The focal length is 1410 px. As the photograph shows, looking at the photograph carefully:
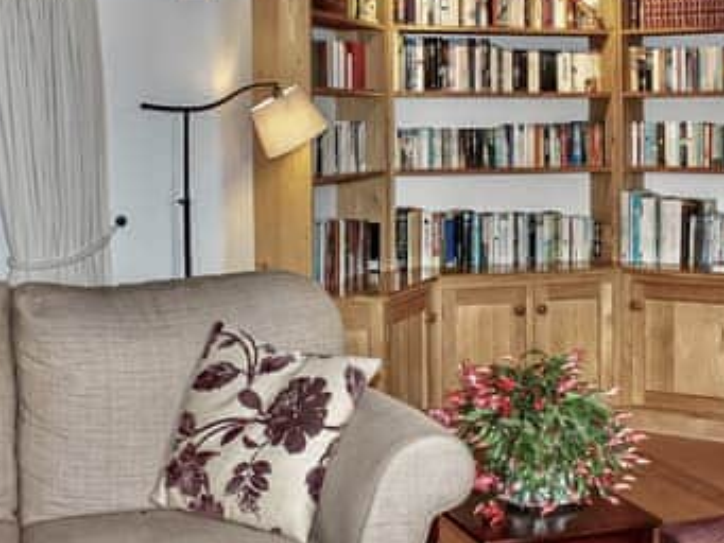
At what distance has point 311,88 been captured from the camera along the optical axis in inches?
204

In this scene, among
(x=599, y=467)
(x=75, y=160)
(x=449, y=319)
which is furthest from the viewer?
(x=449, y=319)

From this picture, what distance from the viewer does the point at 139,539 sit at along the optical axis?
301cm

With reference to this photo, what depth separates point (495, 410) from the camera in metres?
3.01

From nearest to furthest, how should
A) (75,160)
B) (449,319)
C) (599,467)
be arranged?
(599,467), (75,160), (449,319)

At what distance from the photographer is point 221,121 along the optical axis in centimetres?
518

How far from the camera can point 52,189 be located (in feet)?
16.2

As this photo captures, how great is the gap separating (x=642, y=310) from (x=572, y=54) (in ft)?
3.94

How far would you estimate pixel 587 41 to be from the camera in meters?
6.54

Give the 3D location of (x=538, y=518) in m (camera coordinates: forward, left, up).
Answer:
(3.00, -0.37, -0.53)

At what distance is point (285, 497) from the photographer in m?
3.05

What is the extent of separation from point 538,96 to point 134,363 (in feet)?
11.1

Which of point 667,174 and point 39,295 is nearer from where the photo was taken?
point 39,295

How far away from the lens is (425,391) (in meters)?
5.81

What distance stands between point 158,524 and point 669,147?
3902 millimetres

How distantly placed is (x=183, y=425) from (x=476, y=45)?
3.33 metres

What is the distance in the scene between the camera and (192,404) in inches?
129

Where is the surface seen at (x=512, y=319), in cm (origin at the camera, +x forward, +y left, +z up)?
(608, -65, -21)

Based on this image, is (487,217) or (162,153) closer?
(162,153)

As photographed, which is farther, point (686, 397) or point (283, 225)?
point (686, 397)

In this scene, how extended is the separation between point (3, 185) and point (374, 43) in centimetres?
177

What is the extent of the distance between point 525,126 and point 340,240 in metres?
1.23

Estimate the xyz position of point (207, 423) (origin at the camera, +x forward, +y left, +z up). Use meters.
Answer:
(3.22, 0.35, -0.35)
